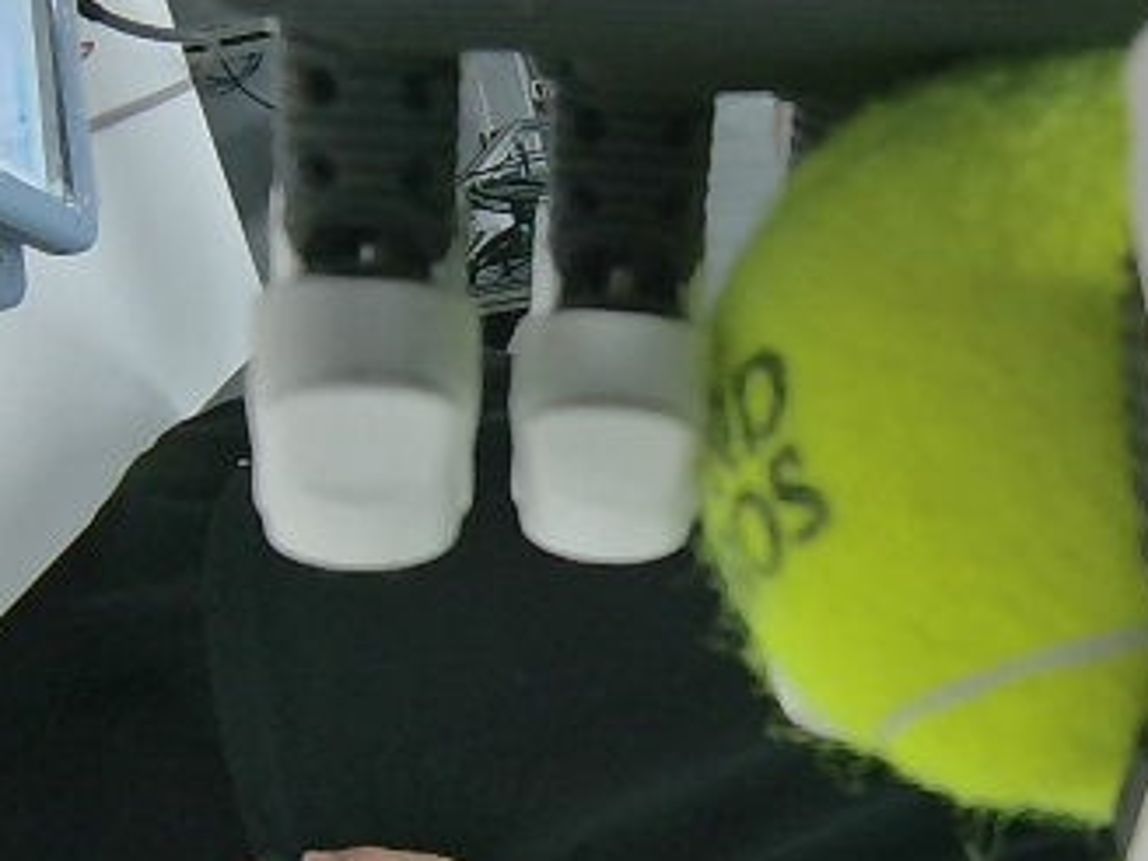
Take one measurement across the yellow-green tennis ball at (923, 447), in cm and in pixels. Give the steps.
Physical size ≈ 5.2 cm
Endpoints: (901, 96), (946, 798)
Size in the image = √((946 − 901)² + (798 − 96)²) = 703 px
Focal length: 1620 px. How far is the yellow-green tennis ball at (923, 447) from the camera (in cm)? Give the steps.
Depth = focal length × physical size ÷ size in the image = 1620 × 5.2 ÷ 703 = 12.0 cm
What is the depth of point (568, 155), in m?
0.136
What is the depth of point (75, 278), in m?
0.991
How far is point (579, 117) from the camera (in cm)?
13.4
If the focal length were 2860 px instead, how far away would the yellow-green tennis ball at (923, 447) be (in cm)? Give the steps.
Depth = focal length × physical size ÷ size in the image = 2860 × 5.2 ÷ 703 = 21.2 cm
